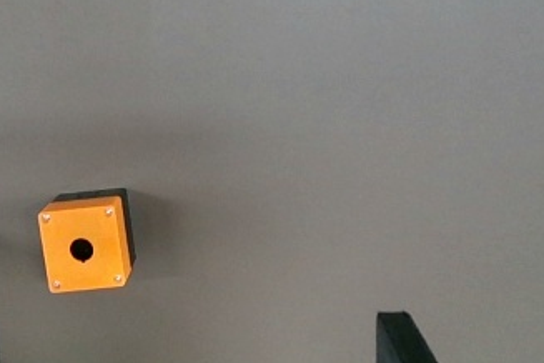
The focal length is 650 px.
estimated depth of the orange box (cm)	58.5
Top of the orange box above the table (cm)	6.4
